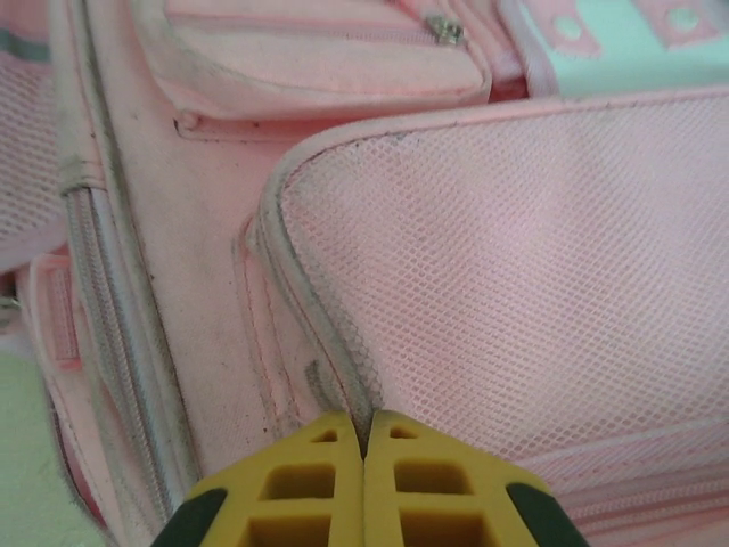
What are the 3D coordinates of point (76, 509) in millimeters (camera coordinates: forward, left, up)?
(190, 122, -102)

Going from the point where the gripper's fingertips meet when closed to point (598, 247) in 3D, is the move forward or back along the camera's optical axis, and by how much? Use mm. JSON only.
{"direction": "forward", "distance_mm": 27}

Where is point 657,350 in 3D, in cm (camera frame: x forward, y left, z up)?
(11.6, -7.8, -2.0)

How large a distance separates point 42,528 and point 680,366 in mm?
242

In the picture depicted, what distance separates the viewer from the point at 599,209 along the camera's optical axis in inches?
4.85

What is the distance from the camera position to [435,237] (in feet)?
0.372

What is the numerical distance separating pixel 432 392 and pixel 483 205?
5.0 cm

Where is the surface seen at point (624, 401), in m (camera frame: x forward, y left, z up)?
(0.114, -0.068, -0.033)

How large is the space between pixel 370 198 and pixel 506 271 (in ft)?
0.129

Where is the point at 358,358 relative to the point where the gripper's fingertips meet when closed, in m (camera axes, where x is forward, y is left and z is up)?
(0.002, 0.002, 0.017)

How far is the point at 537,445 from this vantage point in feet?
0.359

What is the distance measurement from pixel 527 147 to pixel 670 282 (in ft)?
0.173

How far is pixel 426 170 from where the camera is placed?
0.117 metres

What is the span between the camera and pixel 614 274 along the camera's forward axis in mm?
119

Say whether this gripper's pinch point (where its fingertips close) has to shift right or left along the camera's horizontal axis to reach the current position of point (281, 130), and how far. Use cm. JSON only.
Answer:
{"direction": "left", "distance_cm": 2.7}

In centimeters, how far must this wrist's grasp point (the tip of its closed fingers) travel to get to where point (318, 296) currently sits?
3.2

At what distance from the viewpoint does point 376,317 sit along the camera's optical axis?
0.105 meters

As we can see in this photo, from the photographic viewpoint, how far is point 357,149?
0.114m

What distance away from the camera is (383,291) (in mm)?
108

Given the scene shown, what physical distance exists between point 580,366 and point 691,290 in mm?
39

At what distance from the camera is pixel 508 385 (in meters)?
0.109
